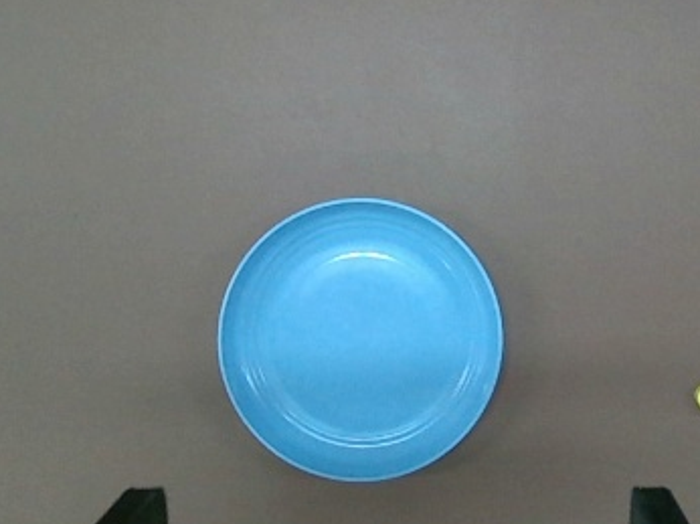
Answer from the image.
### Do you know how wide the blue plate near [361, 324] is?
About 19.6 cm

